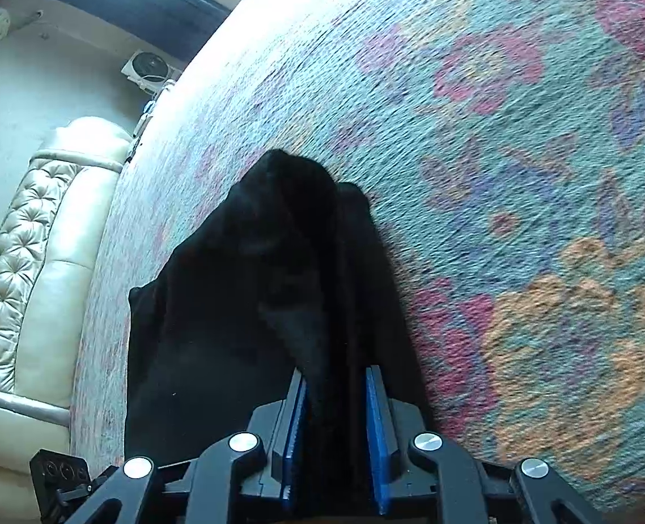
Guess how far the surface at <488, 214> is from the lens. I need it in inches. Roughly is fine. Roughly 6 inches.
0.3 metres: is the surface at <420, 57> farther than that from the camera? No.
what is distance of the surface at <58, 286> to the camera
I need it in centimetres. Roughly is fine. Roughly 118 centimetres.
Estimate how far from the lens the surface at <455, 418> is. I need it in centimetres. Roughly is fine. Roughly 13 centimetres.
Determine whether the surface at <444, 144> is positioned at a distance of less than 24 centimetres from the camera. Yes.
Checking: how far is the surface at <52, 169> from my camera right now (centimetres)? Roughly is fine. Roughly 143 centimetres.
